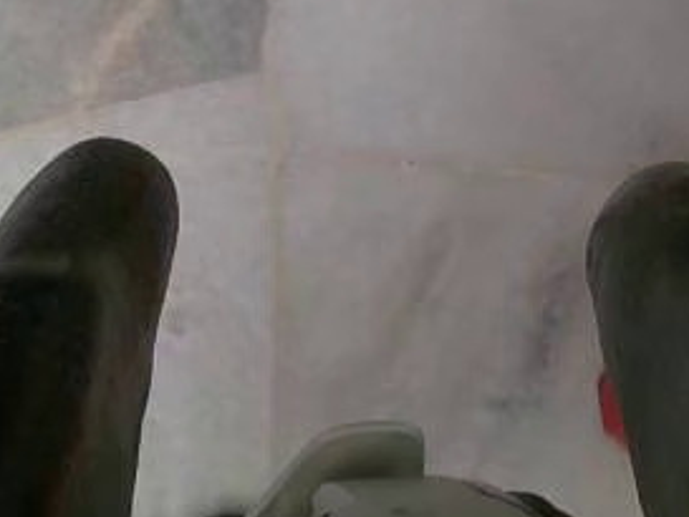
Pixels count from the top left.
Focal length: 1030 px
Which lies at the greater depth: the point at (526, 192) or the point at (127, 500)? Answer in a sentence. Given the point at (526, 192) and the point at (127, 500), the farther one from the lens is the point at (526, 192).
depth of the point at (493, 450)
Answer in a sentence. The camera sees the point at (493, 450) at a depth of 62 cm.
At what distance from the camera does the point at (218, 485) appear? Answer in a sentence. Measured from the camera, the point at (218, 485) is 58 cm away.
